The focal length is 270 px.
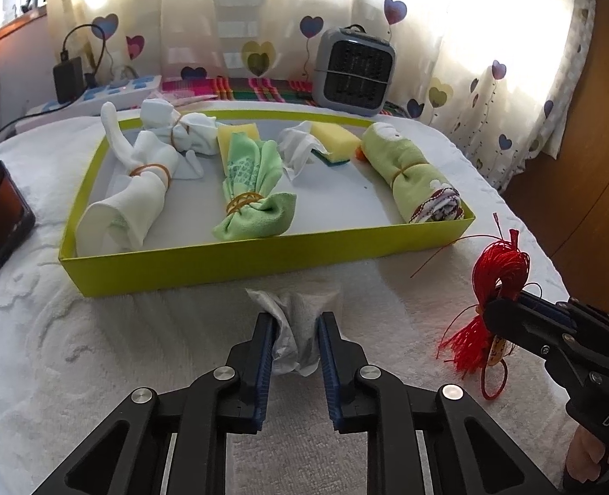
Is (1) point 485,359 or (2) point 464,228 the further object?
(2) point 464,228

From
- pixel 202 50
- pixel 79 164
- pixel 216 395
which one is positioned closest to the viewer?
pixel 216 395

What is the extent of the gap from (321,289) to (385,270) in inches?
2.15

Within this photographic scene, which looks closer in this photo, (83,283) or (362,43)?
(83,283)

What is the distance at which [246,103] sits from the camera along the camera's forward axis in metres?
0.32

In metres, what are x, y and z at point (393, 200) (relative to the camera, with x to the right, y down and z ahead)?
(0.077, -0.041, 0.224)

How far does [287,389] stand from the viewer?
0.385 ft

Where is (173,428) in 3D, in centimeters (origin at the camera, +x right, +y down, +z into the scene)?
(-3.8, 5.4, 6.0)

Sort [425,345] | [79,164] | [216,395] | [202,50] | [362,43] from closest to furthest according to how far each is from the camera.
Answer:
1. [216,395]
2. [425,345]
3. [79,164]
4. [362,43]
5. [202,50]

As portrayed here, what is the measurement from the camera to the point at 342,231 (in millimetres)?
139

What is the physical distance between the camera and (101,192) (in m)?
0.15

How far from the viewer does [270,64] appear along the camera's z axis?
40.9 cm

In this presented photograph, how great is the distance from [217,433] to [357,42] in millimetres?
423

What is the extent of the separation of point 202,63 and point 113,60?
161 mm

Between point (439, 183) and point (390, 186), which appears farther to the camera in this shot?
point (390, 186)

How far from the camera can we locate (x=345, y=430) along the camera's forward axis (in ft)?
0.21

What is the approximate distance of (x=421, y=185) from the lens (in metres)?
0.19

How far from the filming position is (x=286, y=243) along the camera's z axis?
0.13 metres

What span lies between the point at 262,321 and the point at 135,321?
0.07 metres

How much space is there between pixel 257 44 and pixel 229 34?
0.05 meters

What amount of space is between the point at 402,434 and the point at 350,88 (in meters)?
0.41

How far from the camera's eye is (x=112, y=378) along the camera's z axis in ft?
0.32

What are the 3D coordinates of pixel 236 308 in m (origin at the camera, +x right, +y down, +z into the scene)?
(-0.036, 0.032, 0.137)
